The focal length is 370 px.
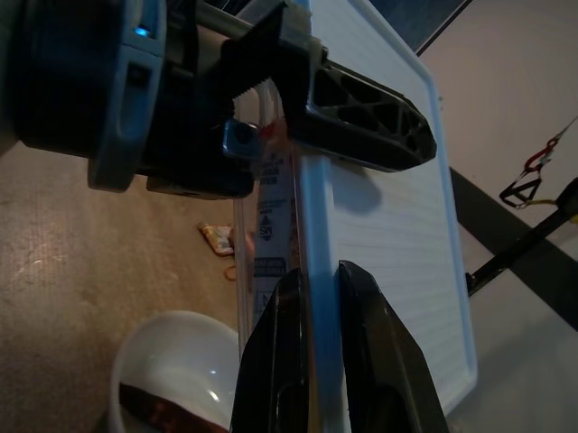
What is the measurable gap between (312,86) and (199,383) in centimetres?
29.7

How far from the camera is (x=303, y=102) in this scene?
11.2 cm

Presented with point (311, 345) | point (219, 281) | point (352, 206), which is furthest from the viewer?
point (219, 281)

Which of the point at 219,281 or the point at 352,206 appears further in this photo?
the point at 219,281

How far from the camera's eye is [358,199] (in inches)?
5.60

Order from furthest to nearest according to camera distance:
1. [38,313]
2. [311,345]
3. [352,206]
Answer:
[38,313], [352,206], [311,345]

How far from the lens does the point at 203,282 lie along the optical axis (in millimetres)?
482

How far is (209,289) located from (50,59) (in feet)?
1.35

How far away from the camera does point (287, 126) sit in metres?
0.11

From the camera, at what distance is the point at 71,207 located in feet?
1.33

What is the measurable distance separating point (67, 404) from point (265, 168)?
9.59 inches

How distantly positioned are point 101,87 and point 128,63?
10 millimetres

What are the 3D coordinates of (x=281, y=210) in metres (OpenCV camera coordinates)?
(-0.003, -0.001, 0.129)

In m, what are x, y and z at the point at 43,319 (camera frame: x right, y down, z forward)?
(-0.194, 0.085, 0.289)

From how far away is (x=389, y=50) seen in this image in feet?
0.70

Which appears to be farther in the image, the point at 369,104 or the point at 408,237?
the point at 408,237

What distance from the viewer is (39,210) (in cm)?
36.8

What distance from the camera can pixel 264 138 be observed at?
0.461 ft

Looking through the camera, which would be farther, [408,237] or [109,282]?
[109,282]

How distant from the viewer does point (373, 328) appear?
7.9cm

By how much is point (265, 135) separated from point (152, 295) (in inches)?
12.51

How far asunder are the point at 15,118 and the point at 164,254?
37.9 centimetres

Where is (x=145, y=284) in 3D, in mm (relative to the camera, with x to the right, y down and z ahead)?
(-158, 79, 404)
